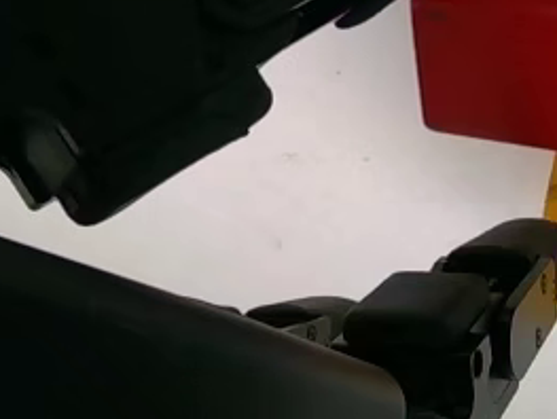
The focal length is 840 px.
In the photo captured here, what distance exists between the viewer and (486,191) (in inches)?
11.76

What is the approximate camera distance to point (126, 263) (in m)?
0.51

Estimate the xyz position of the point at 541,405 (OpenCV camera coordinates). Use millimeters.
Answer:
(153, 114, 481)

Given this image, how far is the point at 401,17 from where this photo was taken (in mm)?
233

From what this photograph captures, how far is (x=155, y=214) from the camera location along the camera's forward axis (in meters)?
0.43

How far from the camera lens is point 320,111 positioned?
0.29 meters

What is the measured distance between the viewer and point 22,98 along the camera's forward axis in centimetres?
8.1

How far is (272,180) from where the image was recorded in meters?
0.35

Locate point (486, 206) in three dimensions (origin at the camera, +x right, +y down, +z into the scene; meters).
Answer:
(0.078, -0.001, 0.308)

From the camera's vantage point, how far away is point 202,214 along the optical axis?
0.41 m

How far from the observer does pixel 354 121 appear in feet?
0.95

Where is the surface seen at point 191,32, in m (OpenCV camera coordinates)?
(-0.009, -0.019, 0.090)
